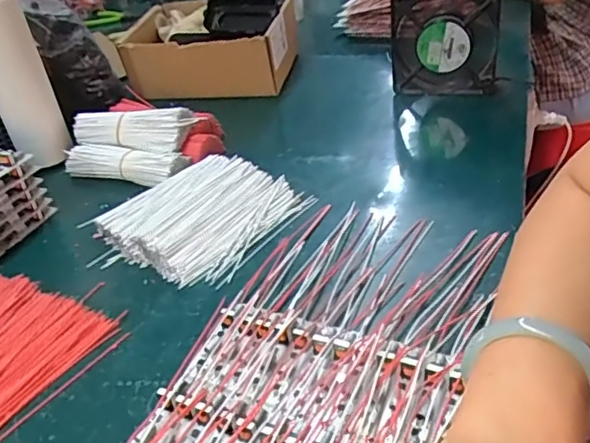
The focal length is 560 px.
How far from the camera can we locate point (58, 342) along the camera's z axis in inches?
16.04

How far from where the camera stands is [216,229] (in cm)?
49.9

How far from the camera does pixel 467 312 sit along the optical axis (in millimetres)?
393

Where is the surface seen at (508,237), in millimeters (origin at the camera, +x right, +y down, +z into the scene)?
(170, 12, 449)

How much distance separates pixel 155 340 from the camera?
409mm

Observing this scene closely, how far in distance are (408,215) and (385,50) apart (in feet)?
1.392

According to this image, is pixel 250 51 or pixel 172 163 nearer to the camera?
pixel 172 163

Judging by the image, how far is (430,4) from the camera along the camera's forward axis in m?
0.655

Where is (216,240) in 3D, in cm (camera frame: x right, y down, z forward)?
(-6.9, 1.7, 49.0)

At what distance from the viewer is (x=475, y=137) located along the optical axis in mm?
616

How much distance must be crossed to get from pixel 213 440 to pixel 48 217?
346 mm

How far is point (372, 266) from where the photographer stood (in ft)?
1.462

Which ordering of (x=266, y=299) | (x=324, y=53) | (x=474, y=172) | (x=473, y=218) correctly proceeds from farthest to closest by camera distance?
(x=324, y=53) > (x=474, y=172) > (x=473, y=218) > (x=266, y=299)

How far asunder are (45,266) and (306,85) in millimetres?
432

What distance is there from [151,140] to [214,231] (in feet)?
0.558

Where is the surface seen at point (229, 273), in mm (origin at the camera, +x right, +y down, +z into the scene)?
(-55, 43, 465)

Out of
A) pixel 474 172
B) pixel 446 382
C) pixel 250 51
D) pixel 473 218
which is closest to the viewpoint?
pixel 446 382

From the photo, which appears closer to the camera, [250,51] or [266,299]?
[266,299]

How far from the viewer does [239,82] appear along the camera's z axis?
2.466 ft

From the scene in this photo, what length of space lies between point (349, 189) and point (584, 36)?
2.519 ft

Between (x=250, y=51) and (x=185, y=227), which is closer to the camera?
(x=185, y=227)

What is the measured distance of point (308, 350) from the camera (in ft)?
1.230

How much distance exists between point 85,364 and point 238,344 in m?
0.111
